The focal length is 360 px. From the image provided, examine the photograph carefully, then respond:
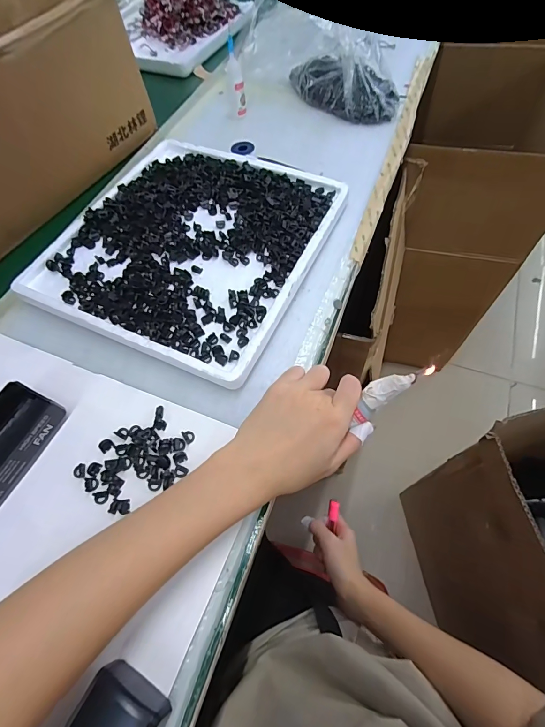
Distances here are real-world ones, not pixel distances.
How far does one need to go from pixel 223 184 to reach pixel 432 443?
29.92 inches

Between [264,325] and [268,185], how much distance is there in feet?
0.619

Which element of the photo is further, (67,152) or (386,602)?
(67,152)

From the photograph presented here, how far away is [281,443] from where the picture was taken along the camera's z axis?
24.7 centimetres

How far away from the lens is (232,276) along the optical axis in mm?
349

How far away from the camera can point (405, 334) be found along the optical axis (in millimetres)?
956

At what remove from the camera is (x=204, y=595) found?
23.2 centimetres

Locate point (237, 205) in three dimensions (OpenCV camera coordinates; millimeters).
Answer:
(-39, -175, 393)

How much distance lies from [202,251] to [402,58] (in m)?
0.522

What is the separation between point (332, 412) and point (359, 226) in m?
0.237

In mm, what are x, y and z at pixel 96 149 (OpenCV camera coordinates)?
(-222, -271, 451)

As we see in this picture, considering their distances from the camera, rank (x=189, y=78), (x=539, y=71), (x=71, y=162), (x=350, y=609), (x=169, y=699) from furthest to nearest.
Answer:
1. (x=539, y=71)
2. (x=189, y=78)
3. (x=71, y=162)
4. (x=350, y=609)
5. (x=169, y=699)

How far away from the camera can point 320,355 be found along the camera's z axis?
32.7cm

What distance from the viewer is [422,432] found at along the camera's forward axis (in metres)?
0.893

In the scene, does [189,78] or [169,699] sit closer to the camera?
[169,699]

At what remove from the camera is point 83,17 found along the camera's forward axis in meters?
0.372

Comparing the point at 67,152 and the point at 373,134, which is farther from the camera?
the point at 373,134

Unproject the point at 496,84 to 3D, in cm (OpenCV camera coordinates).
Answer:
(50.2, -62.5, 79.9)

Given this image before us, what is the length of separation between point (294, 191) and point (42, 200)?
0.298m

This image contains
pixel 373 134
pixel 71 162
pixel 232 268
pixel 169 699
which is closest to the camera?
pixel 169 699

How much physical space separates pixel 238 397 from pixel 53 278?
22.8 centimetres

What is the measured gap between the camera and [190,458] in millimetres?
276

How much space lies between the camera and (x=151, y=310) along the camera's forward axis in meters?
0.327
